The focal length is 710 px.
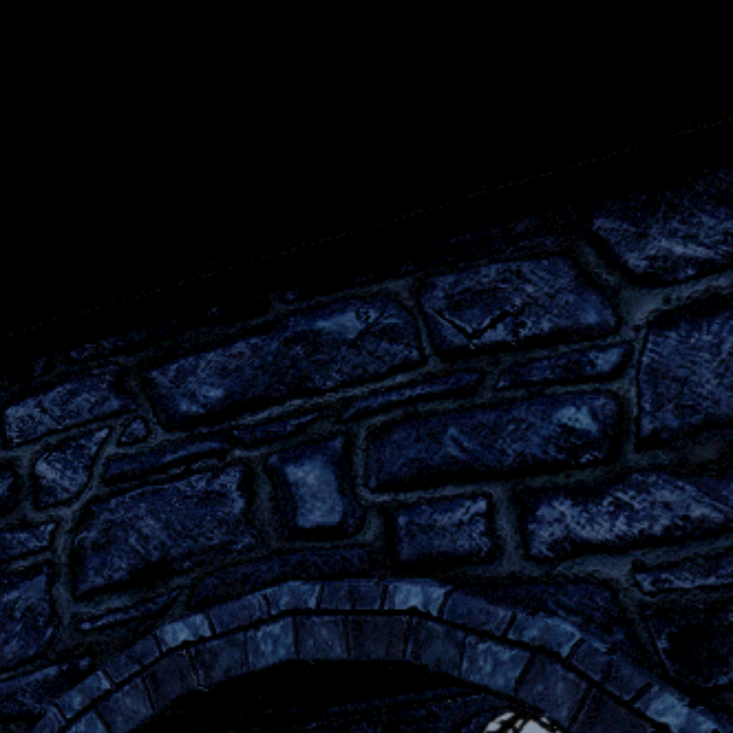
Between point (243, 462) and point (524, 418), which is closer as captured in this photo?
point (524, 418)

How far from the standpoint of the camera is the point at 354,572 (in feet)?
8.85

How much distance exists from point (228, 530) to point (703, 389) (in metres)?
1.96

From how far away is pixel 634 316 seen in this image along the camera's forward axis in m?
2.94

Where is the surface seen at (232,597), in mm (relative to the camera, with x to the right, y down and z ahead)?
(-550, 953, 2765)

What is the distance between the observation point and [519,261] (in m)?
3.18

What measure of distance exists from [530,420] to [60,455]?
2158 mm

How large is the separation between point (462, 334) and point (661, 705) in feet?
5.33

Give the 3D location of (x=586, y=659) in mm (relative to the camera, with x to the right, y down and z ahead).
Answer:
(748, 1000, 2279)

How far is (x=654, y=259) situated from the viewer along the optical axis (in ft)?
9.95

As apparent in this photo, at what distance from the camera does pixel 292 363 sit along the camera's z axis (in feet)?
10.5

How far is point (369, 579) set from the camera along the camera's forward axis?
8.68 feet

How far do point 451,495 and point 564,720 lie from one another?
0.92m

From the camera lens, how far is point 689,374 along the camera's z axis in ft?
9.09

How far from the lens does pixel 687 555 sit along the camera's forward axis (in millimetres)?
2459

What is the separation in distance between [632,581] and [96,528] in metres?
2.25

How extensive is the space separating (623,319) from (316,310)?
1317 millimetres

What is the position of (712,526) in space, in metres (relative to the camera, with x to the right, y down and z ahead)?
(1.23, 0.58, 2.49)

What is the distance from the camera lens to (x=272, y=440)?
10.0 feet
